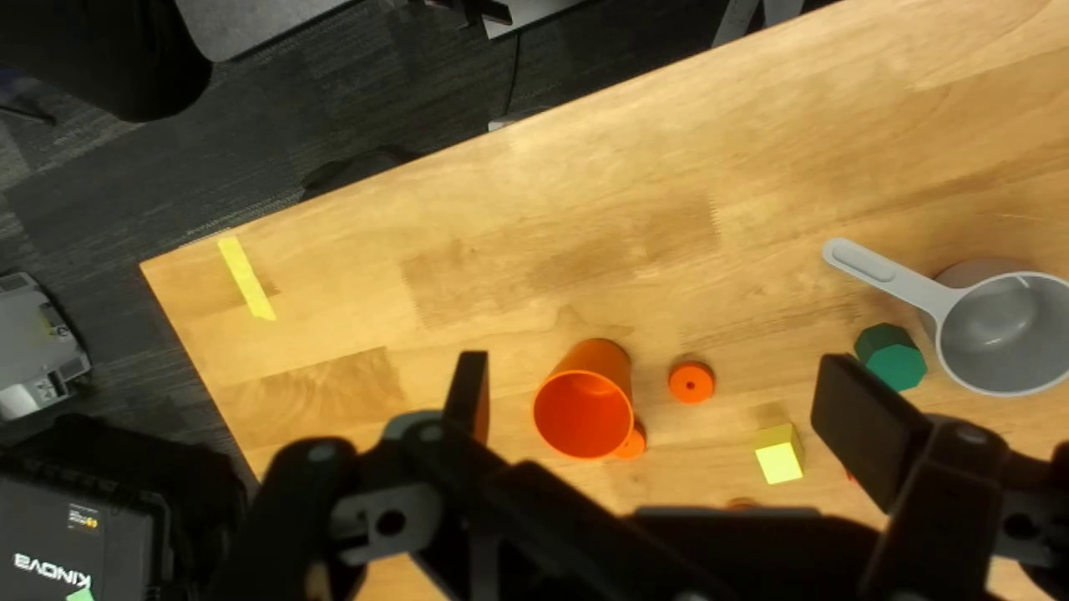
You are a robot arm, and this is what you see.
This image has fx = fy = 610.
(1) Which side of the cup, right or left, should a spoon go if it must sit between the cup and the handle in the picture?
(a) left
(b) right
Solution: b
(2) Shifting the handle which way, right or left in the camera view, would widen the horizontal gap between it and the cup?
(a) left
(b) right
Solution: b
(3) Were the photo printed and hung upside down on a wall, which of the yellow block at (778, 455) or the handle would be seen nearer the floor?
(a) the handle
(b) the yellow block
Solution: a
